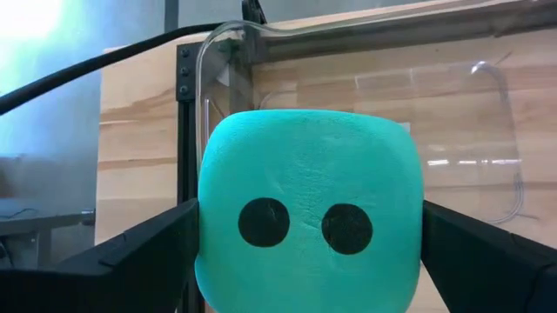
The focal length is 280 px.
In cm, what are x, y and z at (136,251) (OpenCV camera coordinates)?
(-3.4, 2.2, 6.5)

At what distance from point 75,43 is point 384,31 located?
5.483 ft

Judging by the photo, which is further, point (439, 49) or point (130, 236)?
point (439, 49)

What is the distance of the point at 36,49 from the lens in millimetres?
1454

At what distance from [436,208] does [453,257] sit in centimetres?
1.8

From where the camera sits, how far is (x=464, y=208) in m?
0.24

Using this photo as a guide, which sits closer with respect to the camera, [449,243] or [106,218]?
[449,243]

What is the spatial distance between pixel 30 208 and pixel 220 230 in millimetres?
1772

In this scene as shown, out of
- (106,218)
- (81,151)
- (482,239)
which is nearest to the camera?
(482,239)

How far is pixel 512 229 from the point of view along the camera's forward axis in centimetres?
23.6

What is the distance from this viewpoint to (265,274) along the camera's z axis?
9.0 cm

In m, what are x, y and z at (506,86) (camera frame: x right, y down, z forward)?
(0.200, -0.064, 0.247)

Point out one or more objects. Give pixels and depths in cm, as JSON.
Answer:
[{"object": "teal die", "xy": [309, 218], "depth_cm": 8.9}]

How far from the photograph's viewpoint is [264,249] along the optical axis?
3.55 inches

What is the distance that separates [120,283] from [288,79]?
0.26m

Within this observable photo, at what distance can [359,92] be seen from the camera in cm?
27.2

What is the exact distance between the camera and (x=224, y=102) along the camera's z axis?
0.924 ft

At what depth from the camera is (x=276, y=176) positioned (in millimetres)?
91
